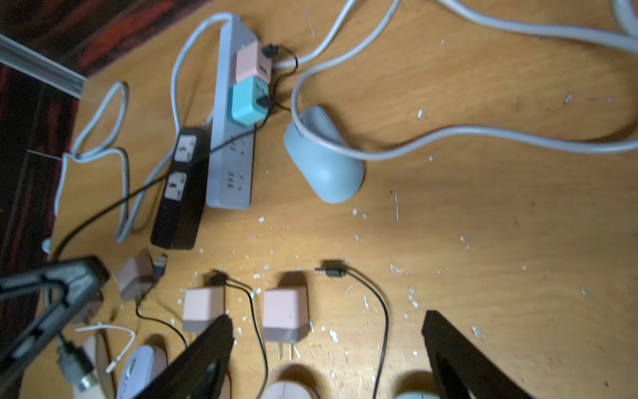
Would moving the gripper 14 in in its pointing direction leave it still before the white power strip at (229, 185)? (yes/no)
No.

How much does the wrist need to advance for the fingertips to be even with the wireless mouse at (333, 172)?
147 mm.

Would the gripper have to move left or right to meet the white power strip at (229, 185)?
Left.

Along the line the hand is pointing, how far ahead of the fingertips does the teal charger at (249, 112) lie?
199 mm.

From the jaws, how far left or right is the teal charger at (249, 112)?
Left: 89 mm.

